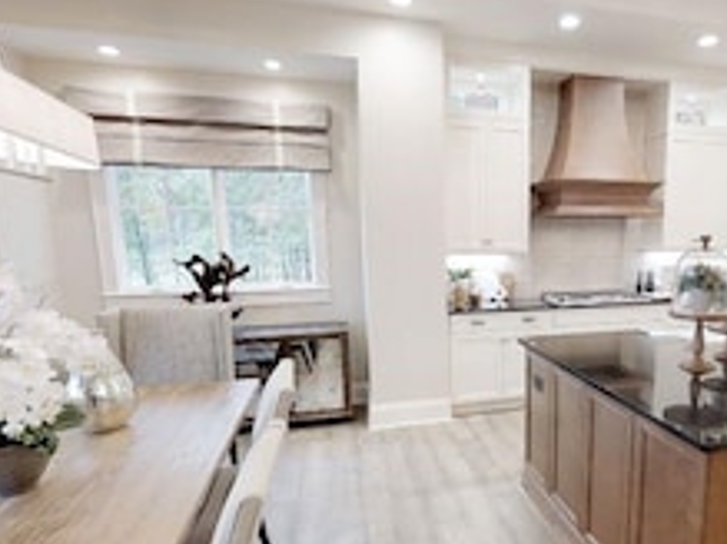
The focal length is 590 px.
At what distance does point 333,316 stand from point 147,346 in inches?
58.8

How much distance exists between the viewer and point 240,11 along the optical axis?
3915 mm

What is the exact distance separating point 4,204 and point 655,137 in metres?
4.10

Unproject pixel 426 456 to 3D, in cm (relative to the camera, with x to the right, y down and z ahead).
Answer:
(48, 112, 369)

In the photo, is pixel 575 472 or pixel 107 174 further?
pixel 107 174

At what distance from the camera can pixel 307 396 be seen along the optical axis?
443 cm

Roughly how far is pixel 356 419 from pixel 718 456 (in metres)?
3.30

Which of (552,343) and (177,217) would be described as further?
(177,217)

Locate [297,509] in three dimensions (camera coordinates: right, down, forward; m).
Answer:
(-0.20, 1.18, 3.26)

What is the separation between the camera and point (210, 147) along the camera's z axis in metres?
4.77

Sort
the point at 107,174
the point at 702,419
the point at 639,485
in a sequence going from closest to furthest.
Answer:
the point at 702,419 → the point at 639,485 → the point at 107,174

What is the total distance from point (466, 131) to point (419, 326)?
1414mm

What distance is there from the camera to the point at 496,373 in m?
4.24

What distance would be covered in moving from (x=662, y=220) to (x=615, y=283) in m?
0.70

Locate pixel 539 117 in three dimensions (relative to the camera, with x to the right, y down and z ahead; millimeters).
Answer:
(1465, -1234, 4528)

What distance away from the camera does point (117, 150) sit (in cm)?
479

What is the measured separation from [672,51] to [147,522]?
13.4ft

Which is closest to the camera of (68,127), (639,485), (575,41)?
(639,485)

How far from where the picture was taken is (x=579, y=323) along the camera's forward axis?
4.13 meters

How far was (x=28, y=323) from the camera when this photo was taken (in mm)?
1992

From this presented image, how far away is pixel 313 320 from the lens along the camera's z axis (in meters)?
4.94

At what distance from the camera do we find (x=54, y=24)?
3.96 metres

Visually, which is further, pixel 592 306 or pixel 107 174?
pixel 107 174
